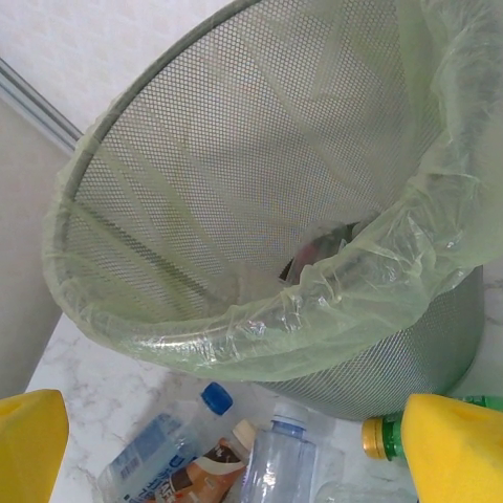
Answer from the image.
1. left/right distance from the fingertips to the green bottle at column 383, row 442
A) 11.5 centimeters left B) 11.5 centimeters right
B
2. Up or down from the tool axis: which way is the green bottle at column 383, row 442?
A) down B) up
A
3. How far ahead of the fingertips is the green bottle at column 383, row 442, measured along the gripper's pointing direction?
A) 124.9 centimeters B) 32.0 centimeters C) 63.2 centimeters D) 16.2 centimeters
D
